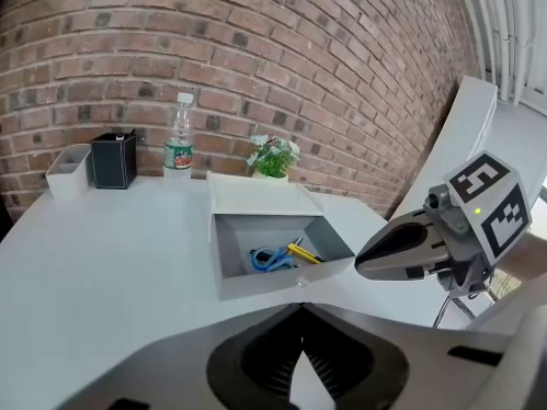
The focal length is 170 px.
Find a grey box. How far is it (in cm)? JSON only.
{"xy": [236, 234], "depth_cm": 28.3}
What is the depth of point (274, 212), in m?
0.285
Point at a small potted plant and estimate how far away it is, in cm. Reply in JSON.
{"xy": [275, 152], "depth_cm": 39.6}
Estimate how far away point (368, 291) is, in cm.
29.9
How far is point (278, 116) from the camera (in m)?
0.442
